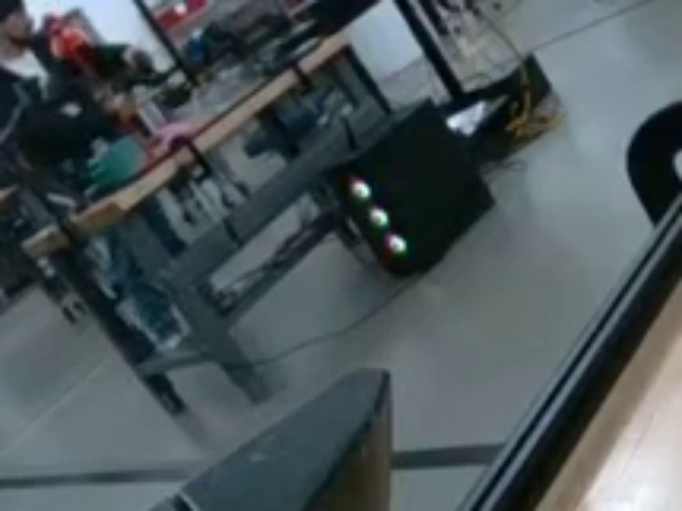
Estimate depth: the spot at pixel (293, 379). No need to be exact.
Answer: approx. 327 cm
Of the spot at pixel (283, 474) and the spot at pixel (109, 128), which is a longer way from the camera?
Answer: the spot at pixel (109, 128)
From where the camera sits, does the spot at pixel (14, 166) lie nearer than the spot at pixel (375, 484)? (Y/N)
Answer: N
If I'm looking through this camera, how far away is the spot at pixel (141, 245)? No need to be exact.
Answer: approx. 328 cm
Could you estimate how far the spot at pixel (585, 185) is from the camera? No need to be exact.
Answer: approx. 317 cm
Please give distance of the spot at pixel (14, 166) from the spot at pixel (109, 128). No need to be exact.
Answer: approx. 29 cm
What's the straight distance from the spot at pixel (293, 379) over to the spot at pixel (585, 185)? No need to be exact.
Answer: approx. 110 cm
